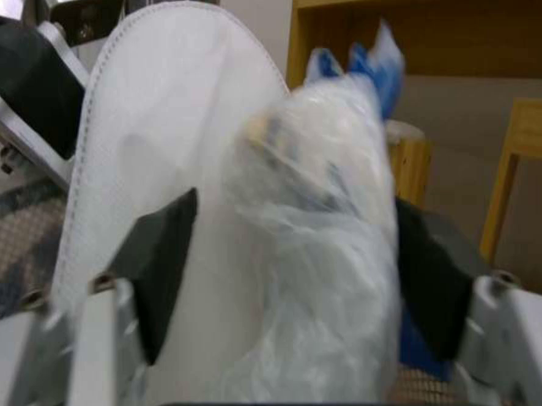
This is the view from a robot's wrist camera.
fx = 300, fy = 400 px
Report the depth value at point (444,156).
1231 mm

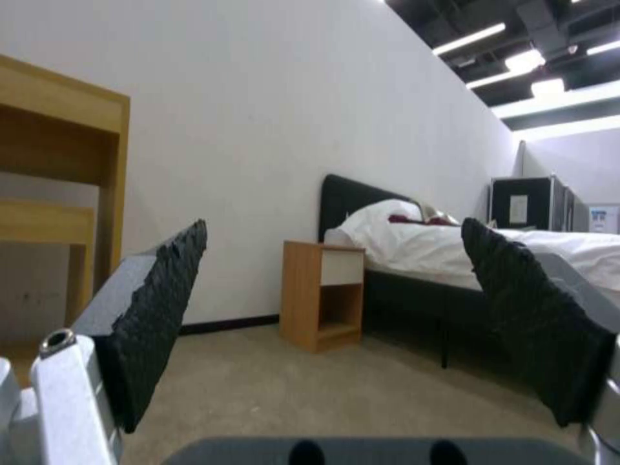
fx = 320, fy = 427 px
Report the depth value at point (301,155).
2214 mm

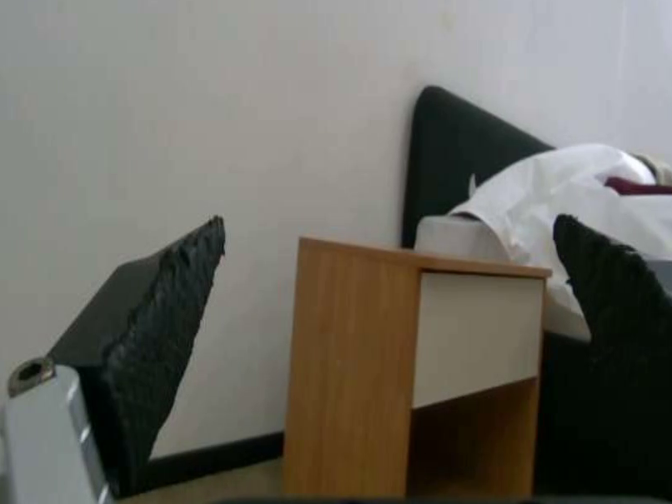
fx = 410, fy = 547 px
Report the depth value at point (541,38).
1571 mm

